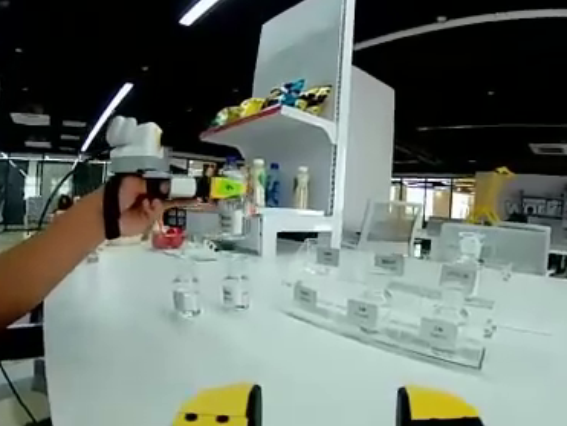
the point at (277,29)/the point at (265,350) farther from lens ... The point at (277,29).
true distance the point at (266,49) to the point at (343,69) ... 2.3 feet.
range to the point at (297,17) ... 5.1 feet.
the point at (343,69)-to-point at (266,49) depth gap ... 1.5 feet.
the point at (311,9) camera range ... 4.9 feet.
the point at (436,313) camera range ... 1.2 feet.
